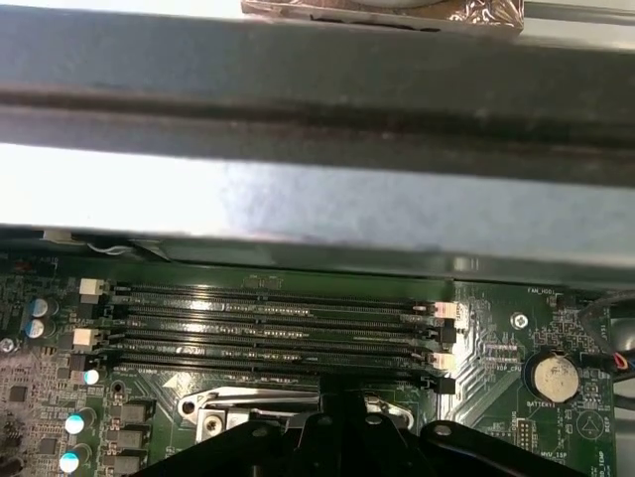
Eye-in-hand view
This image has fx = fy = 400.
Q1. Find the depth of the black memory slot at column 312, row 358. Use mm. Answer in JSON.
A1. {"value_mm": 173}

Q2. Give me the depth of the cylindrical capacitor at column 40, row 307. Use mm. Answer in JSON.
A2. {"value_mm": 167}

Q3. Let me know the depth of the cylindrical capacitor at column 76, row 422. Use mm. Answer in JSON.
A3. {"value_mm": 161}

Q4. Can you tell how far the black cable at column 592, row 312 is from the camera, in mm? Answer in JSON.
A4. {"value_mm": 180}

